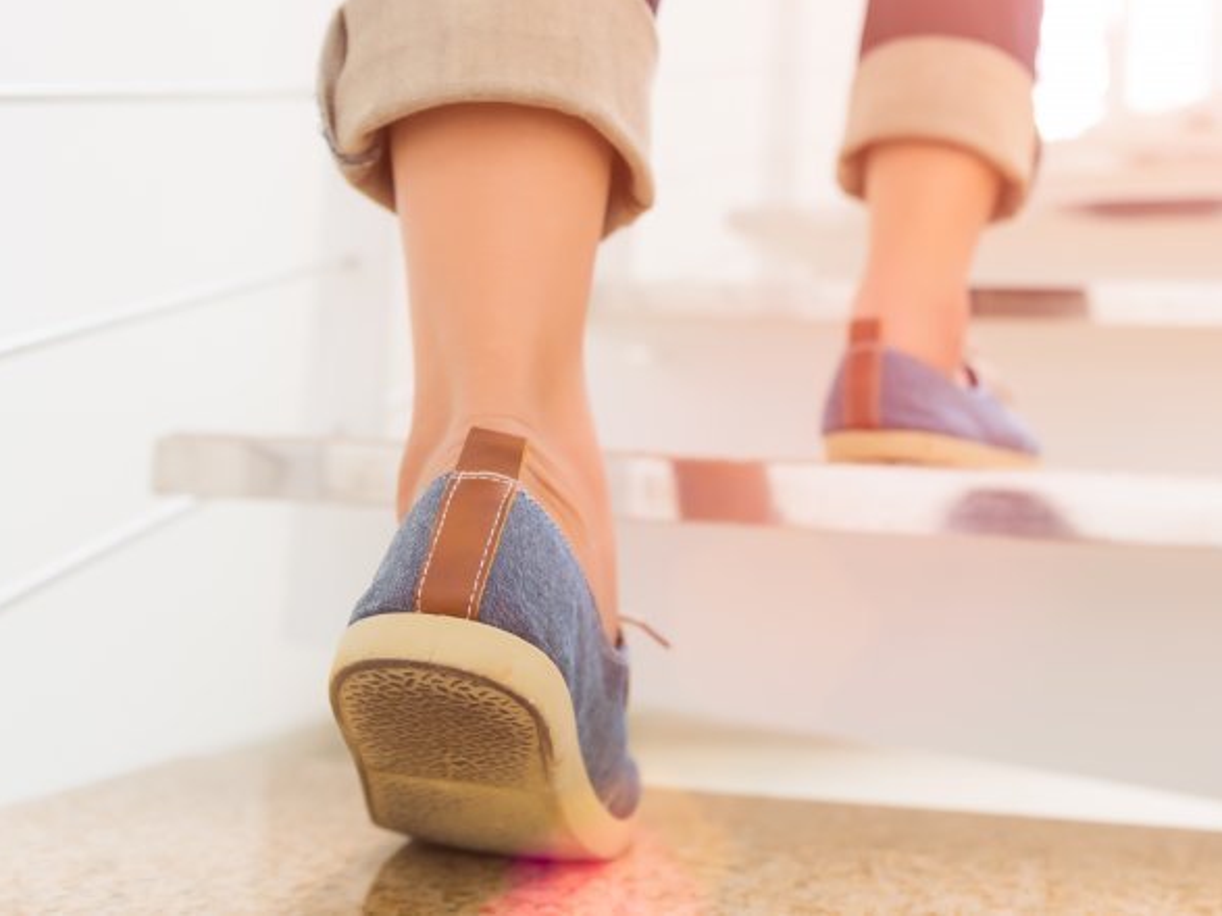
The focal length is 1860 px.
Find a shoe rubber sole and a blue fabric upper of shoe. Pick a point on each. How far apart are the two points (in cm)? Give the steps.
Shoe rubber sole: pixel (467, 740), depth ≈ 66.8 cm
Blue fabric upper of shoe: pixel (536, 619), depth ≈ 66.5 cm
Gap across the image ≈ 5.1 cm
Depth gap = 66.8 − 66.5 = 0.3 cm
Total distance = √(gap across the image² + depth gap²) = √(5.1² + 0.3²) = 5.1 cm
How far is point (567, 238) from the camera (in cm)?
71.4
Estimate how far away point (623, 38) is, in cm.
70.8
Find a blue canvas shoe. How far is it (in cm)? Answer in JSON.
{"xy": [486, 675], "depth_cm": 63.9}
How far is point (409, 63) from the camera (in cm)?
68.5
